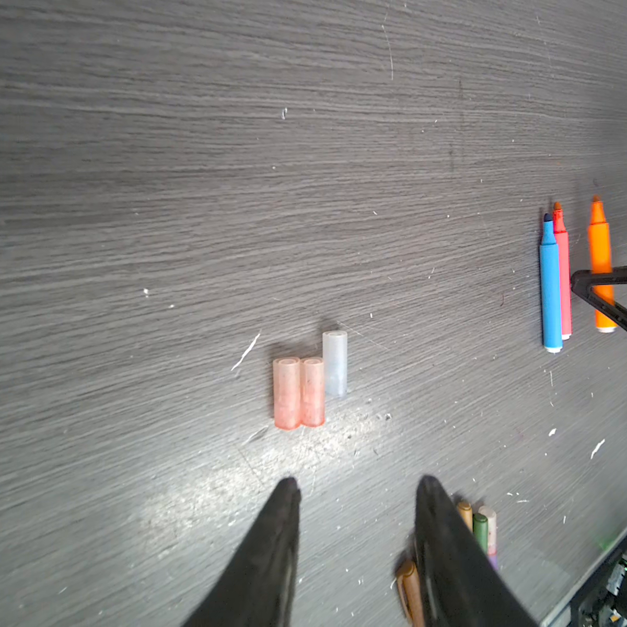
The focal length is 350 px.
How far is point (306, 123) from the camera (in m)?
0.199
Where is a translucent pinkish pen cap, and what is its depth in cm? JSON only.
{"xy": [288, 364], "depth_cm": 19.5}
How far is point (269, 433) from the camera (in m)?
0.206
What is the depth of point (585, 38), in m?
0.333
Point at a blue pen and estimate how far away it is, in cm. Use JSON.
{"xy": [549, 249], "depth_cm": 31.5}
